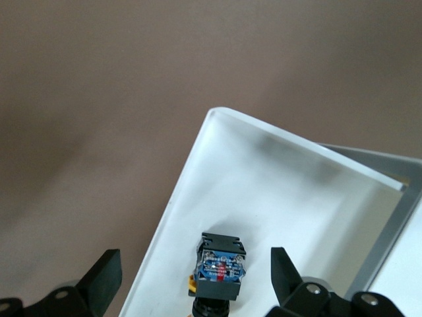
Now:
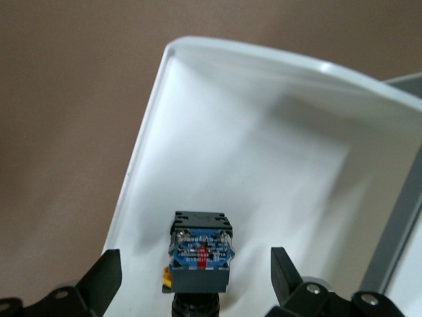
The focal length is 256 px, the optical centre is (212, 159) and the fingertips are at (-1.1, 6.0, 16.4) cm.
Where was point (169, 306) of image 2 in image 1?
[190, 305]
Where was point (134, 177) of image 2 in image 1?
[174, 205]
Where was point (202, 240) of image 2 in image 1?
[222, 260]
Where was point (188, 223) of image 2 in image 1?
[213, 246]
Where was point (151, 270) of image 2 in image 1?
[177, 275]
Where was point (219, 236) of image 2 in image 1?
[236, 258]
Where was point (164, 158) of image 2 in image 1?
[198, 192]
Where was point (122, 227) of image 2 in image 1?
[160, 241]
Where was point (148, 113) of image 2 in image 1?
[191, 157]
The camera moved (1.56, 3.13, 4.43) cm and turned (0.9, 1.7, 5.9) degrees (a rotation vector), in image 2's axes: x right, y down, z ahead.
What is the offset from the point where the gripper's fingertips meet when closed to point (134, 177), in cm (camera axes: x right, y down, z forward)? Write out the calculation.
In image 1: (174, 205)
Lens distortion: small
Corrected for the turn = (174, 205) rotated by (-0.9, -1.7, -5.9) degrees = (171, 213)
Disparity in x = 171 − 134 = 37 px
Pixels from centre = 171 − 212 = -41 px
Depth = (focal length × move right − pixels from centre × move ahead) / disparity = (256 × 1.56 − (-41) × 4.43) / 37 = (399.36 − (-181.63)) / 37 = 580.99 / 37 = 15.7 cm
Right of the camera = (x − centre x) × depth / focal length = (134 − 212) × 15.7 / 256 = -4.8 cm
Down from the camera = (y − centre y) × depth / focal length = (177 − 159) × 15.7 / 256 = 1.1 cm
Offset = (right, down, depth) − fingertips = (-4.8, 1.1, 15.7) − (-1.1, 6.0, 16.4) = (-3.7, -4.9, -0.7) cm
Between the fingers? no
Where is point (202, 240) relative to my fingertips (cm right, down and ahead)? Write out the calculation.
In image 1: (222, 260)
Lens distortion: small
Corrected for the turn = (222, 260) rotated by (-0.9, -1.7, -5.9) degrees = (225, 263)
Disparity in x = 225 − 202 = 23 px
Pixels from centre = 225 − 212 = 13 px
Depth = (focal length × move right − pixels from centre × move ahead) / disparity = (256 × 1.56 − 13 × 4.43) / 23 = (399.36 − 57.59) / 23 = 341.77 / 23 = 14.9 cm
Right of the camera = (x − centre x) × depth / focal length = (202 − 212) × 14.9 / 256 = -0.6 cm
Down from the camera = (y − centre y) × depth / focal length = (240 − 159) × 14.9 / 256 = 4.7 cm
Offset = (right, down, depth) − fingertips = (-0.6, 4.7, 14.9) − (-1.1, 6.0, 16.4) = (0.5, -1.3, -1.5) cm
Between the fingers? maybe
